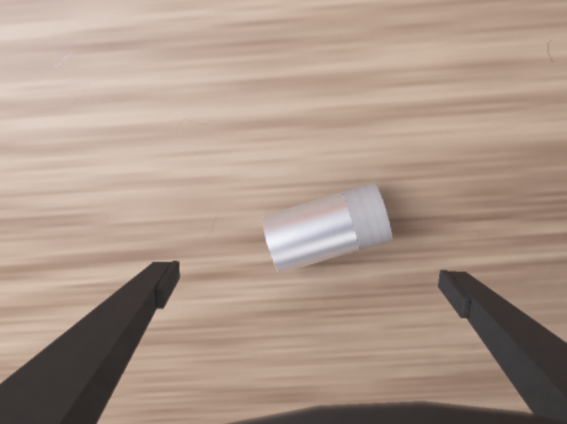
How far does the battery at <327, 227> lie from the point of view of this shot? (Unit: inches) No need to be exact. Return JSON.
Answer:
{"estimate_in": 8}
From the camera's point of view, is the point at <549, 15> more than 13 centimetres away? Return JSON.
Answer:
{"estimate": true}
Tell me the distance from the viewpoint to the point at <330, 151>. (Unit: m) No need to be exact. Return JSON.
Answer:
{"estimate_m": 0.21}
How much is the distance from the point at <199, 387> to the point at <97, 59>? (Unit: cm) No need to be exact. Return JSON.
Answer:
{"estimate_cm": 16}
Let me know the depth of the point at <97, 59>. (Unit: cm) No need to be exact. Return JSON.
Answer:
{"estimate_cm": 20}
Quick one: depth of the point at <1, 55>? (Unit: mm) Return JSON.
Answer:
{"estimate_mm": 203}
